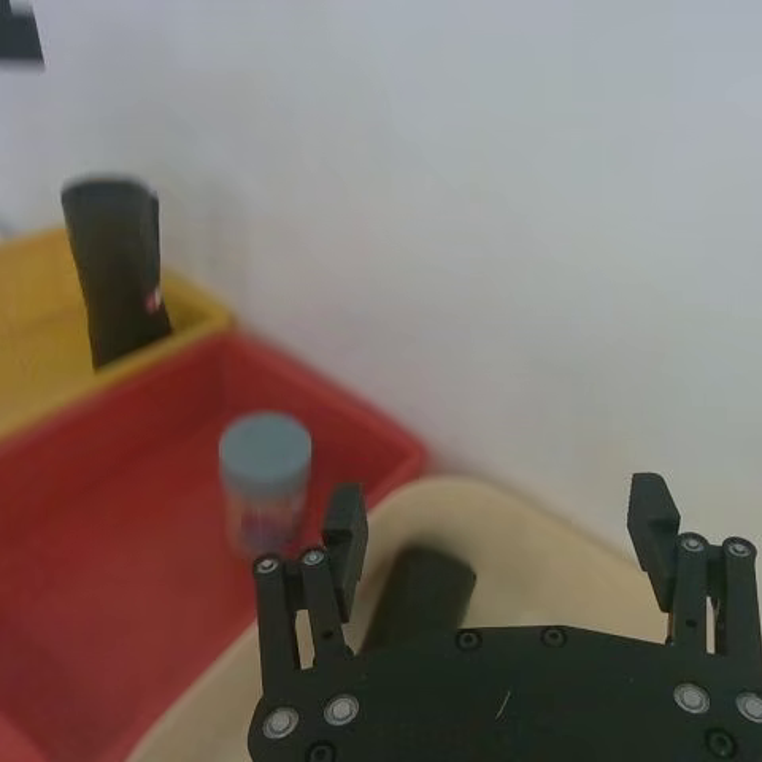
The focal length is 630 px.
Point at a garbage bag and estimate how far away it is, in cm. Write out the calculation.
Location: (413, 591)
Edges: (381, 593), (461, 621)
Apparent size = sqrt((461 - 381)^2 + (621 - 593)^2) = 85 px
True size: about 4.7 cm
Depth = focal length * true size / apparent size = 630 * 4.7 / 85 = 34.8 cm
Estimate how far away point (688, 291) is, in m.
0.27
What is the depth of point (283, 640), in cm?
13.1
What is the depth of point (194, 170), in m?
0.41
